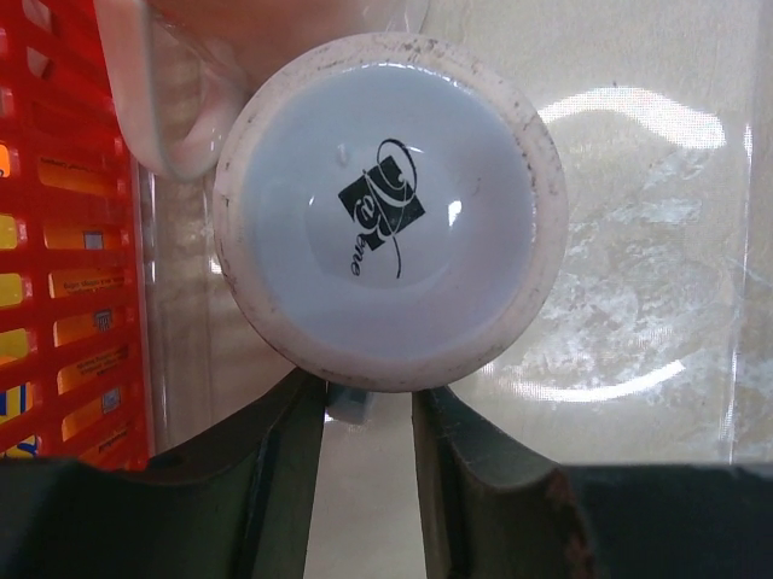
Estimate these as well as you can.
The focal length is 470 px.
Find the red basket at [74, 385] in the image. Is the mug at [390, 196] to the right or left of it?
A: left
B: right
B
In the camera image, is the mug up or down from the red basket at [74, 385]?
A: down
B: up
B
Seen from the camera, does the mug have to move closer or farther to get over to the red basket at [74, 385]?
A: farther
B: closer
A
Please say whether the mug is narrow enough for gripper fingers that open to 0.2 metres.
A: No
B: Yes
B
